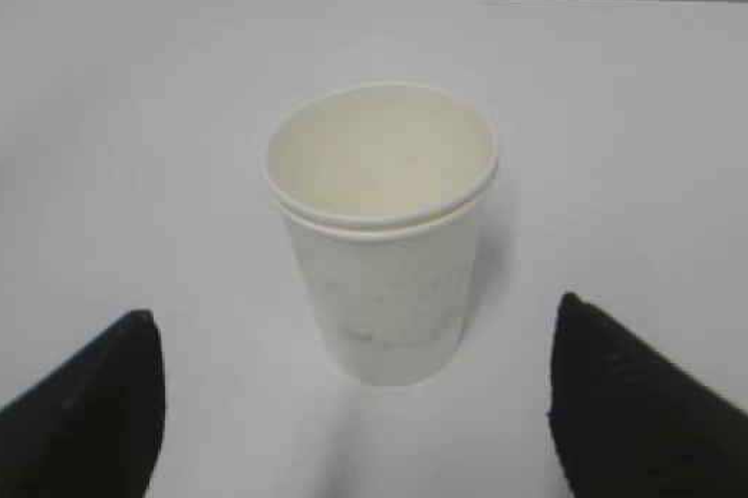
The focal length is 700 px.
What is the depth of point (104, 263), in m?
0.310
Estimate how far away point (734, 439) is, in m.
0.075
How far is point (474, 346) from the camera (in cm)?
26.0
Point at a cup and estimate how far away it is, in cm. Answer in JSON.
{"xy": [381, 171], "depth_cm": 27.1}
